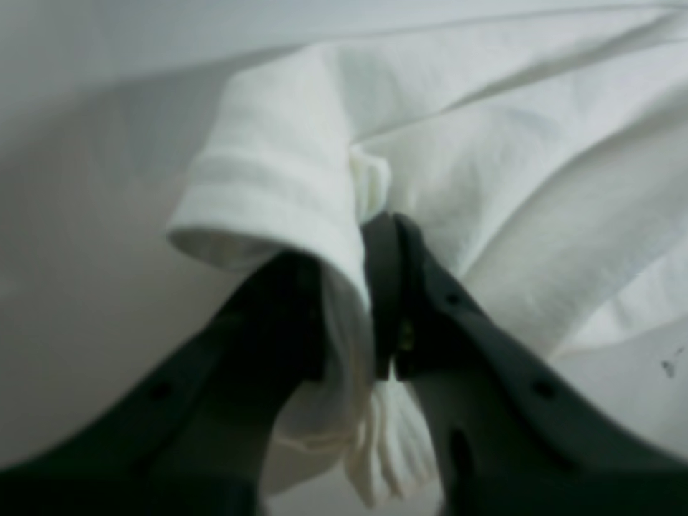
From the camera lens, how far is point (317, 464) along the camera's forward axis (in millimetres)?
137

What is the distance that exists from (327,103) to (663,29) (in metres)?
0.13

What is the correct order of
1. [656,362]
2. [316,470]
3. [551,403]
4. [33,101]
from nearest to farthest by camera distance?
[551,403] < [33,101] < [316,470] < [656,362]

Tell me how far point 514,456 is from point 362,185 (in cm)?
7.6

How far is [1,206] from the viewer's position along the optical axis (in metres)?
0.10

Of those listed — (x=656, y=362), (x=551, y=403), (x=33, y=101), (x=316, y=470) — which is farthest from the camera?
(x=656, y=362)

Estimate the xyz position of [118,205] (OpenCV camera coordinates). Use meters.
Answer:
(-0.059, -0.014, 0.104)

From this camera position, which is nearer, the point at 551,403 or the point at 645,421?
the point at 551,403

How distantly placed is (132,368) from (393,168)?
3.70 inches

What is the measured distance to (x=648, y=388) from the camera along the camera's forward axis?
0.617 feet

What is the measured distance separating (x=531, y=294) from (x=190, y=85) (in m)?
0.12

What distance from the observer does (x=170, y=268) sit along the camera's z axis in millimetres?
110

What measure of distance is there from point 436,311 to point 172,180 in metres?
0.08

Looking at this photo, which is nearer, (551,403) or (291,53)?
(551,403)

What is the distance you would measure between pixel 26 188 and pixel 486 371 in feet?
0.37

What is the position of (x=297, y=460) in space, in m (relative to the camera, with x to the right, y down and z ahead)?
(-0.016, 0.070, 0.135)

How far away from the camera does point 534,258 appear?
13.4 centimetres

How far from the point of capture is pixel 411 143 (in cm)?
11.7

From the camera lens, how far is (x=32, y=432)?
0.11 metres

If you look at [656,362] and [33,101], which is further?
[656,362]

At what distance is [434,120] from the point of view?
0.389 ft

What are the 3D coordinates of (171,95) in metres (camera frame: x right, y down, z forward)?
(-0.045, -0.042, 0.103)

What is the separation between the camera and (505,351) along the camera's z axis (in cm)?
6.7
